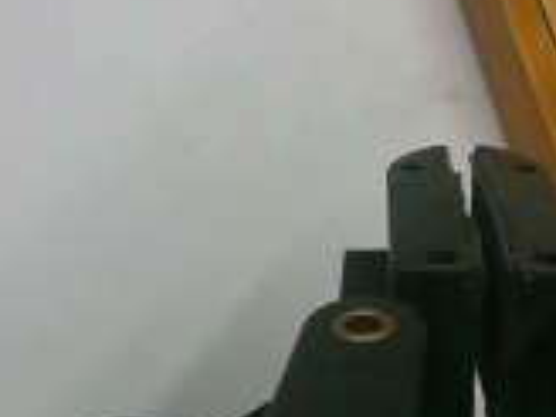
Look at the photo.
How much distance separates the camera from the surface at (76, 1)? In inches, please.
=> 7.5
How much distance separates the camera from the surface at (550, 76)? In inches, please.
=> 6.1
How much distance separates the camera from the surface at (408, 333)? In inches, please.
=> 2.9
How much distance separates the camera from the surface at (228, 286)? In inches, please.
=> 5.9
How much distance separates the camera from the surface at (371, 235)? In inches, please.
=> 6.1
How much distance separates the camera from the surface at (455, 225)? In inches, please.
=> 3.5
